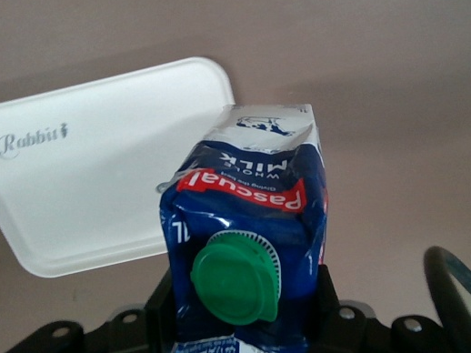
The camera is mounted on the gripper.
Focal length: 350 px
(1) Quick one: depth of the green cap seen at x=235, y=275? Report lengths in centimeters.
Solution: Roughly 11.9 cm
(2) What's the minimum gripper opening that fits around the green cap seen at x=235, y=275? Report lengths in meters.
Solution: Roughly 0.030 m
